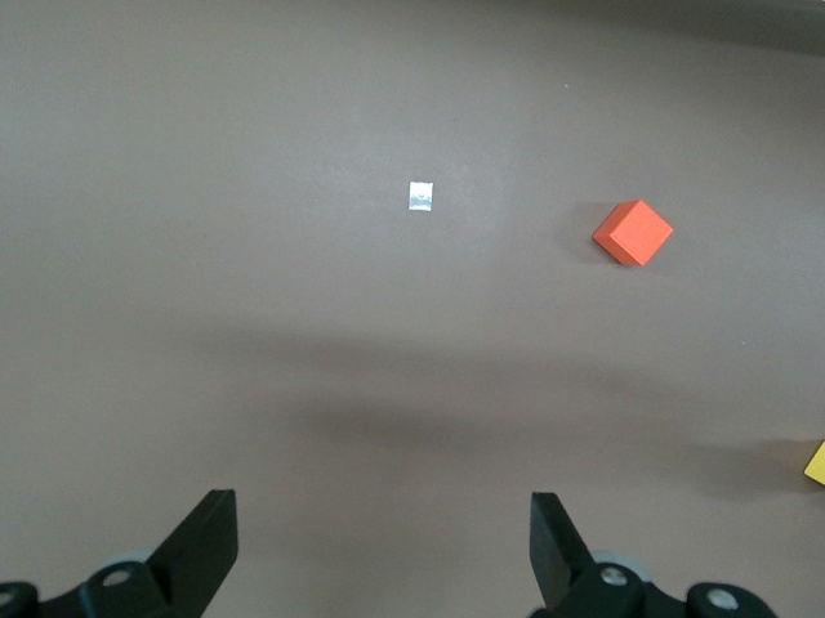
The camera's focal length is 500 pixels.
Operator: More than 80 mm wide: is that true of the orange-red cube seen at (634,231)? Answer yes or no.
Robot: no
